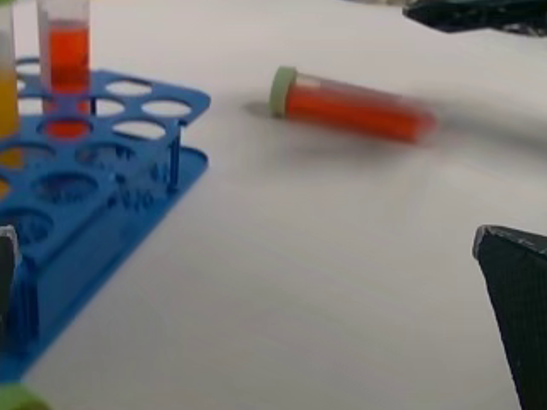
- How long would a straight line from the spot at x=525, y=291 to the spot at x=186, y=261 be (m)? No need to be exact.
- 0.26 m.
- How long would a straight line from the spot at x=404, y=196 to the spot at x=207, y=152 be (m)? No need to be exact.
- 0.13 m.
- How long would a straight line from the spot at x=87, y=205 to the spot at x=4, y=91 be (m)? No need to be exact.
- 0.07 m.
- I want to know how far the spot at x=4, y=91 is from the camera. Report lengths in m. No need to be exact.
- 0.29 m.
